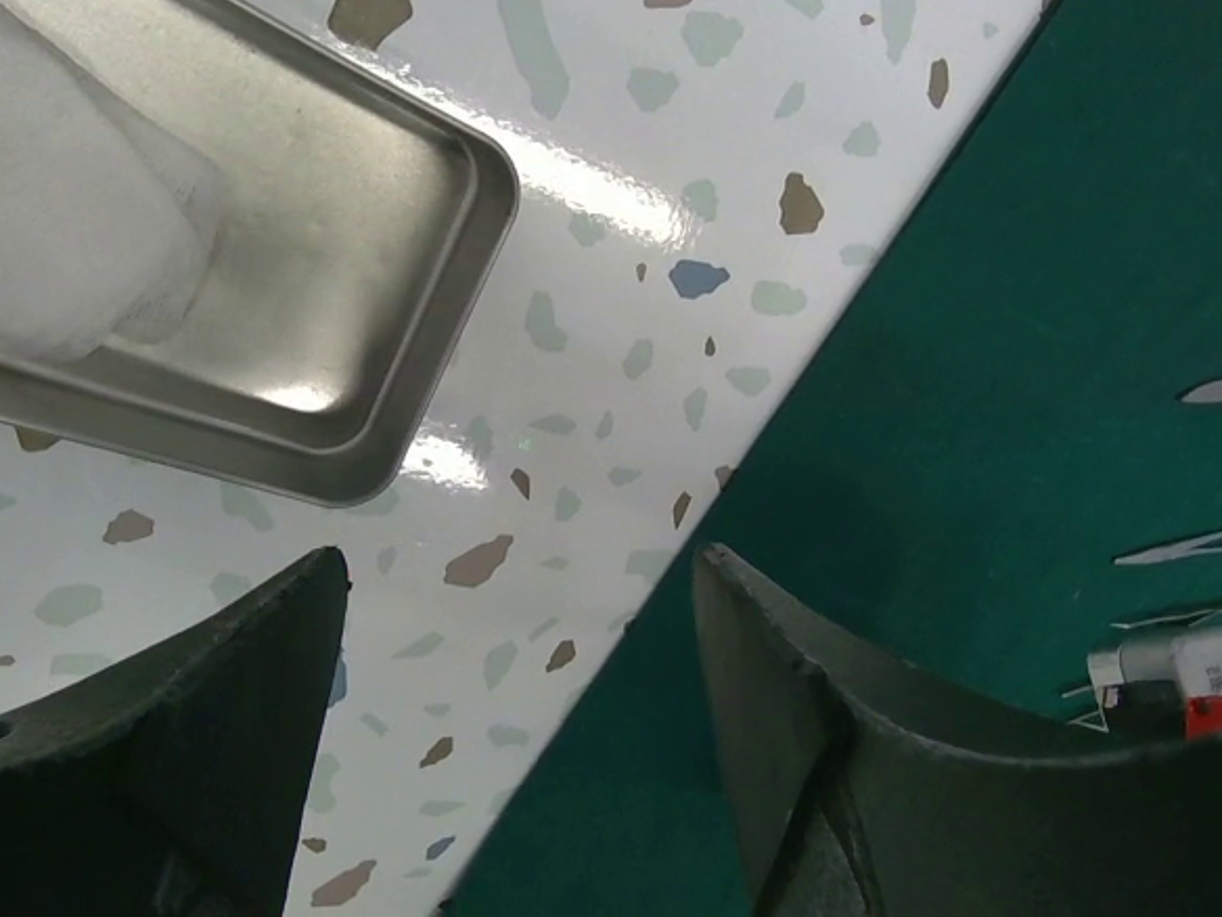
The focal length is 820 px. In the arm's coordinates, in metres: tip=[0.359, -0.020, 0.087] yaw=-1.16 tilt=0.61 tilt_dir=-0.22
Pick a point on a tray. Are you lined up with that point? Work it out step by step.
Tray: pixel (373, 206)
Where the gripper would land if lowered straight down: (421, 420)
Error right in the picture ≈ -0.008 m
Error up in the picture ≈ 0.055 m
Picture right, in the arm's axes = (cos(yaw), sin(yaw)) = (cos(-1.16), sin(-1.16)) = (0.399, -0.917)
Picture up, in the arm's axes = (-sin(yaw), cos(yaw)) = (0.917, 0.399)
Move = error right × picture right + error up × picture up = -0.008 × (0.399, -0.917) + 0.055 × (0.917, 0.399) = (0.047, 0.029) m
Goal = tip + move = (0.359, -0.020) + (0.047, 0.029) = (0.406, 0.009) m
Distance to move = √(0.047² + 0.029²) = 0.055 m
Lined up (within 0.02 m)? 0.055 ≥ 0.02, so no
